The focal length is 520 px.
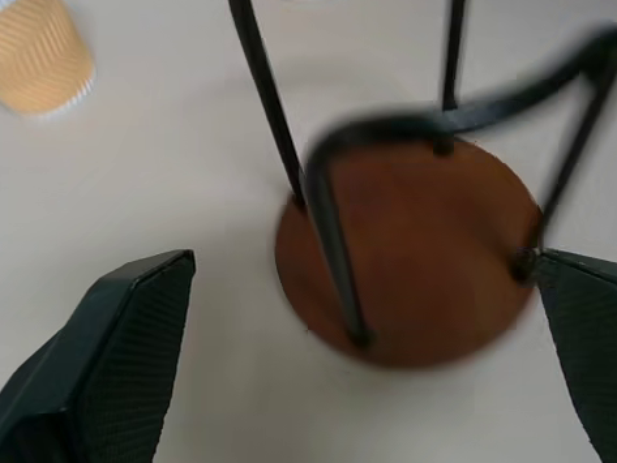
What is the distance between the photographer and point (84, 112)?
28.6 cm

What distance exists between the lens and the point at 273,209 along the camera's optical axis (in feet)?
0.76

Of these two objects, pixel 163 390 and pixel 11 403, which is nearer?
pixel 11 403

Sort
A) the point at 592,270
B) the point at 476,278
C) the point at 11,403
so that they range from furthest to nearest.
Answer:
the point at 476,278, the point at 592,270, the point at 11,403

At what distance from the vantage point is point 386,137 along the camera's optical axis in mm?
89

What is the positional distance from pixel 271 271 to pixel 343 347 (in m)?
0.05

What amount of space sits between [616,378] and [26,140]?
0.979 feet

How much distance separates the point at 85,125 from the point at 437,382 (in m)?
0.23

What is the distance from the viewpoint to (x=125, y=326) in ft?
0.23

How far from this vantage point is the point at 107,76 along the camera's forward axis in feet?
0.97

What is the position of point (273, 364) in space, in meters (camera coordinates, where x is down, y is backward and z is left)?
(0.050, -0.195, 0.013)

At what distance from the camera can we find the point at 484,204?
20.6cm

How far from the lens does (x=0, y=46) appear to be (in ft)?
0.80

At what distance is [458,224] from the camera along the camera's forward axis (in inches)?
8.04

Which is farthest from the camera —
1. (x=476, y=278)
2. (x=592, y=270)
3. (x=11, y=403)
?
(x=476, y=278)

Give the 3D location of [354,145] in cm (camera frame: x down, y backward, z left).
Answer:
(-1.5, -9.1, -0.8)

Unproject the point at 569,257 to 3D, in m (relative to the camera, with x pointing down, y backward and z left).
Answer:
(0.005, -0.094, -0.048)

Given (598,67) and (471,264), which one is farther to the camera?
(471,264)

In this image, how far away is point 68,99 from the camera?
11.40 inches

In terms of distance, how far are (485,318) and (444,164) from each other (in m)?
0.07

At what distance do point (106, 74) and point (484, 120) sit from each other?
26.8 centimetres

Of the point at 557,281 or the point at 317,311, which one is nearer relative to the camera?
the point at 557,281
